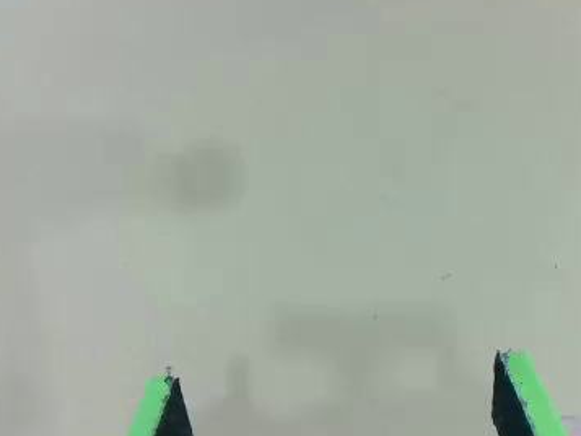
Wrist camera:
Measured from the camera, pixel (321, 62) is 26.6 cm away.
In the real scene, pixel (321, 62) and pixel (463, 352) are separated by 14.5 cm, point to point.
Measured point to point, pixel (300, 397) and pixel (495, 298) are 9.6 cm apart.
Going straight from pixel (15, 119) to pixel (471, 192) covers 22.7 cm.
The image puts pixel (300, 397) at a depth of 25.4 cm.
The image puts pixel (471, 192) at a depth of 25.3 cm.
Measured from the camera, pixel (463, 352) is 24.7 cm away.
